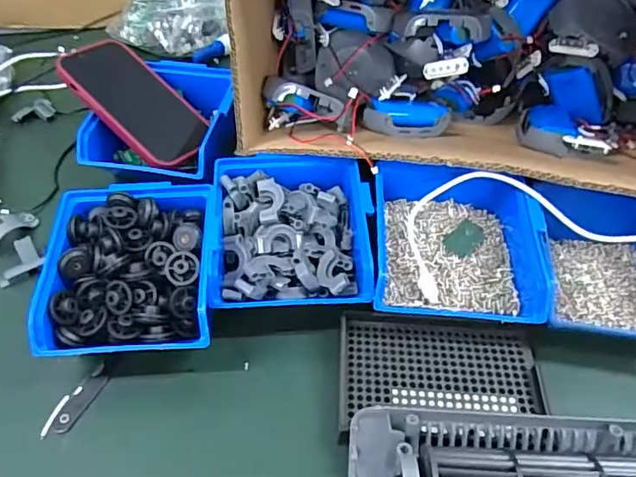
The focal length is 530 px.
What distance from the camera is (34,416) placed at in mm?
360

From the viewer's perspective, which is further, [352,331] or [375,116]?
[375,116]

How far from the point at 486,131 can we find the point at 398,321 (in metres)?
0.23

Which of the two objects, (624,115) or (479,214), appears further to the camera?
(624,115)

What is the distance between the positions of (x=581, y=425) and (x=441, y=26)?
32.6 cm

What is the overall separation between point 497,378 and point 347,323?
0.11 m

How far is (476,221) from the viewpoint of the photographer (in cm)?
44.9

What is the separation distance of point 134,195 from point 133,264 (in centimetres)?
6.1

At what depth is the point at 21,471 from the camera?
34.0 centimetres

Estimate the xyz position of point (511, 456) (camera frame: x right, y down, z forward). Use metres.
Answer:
(0.105, 0.119, 0.298)

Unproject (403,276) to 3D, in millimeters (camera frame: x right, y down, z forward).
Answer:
(66, 29, 414)

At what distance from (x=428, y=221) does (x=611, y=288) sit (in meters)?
0.15

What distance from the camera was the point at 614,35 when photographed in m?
0.47

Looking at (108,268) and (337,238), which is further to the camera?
(337,238)

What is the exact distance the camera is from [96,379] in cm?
37.7

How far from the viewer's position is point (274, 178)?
444mm

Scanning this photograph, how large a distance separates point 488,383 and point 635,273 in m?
0.17

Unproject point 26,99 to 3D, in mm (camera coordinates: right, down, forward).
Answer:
(-336, -161, 590)

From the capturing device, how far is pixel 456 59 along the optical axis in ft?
1.51

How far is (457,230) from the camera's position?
1.436ft

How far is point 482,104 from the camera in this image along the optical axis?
529 mm

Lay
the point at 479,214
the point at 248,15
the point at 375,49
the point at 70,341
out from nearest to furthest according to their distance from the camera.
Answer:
the point at 70,341 < the point at 248,15 < the point at 479,214 < the point at 375,49

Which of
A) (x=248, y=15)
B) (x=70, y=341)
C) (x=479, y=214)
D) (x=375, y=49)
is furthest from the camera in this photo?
(x=375, y=49)
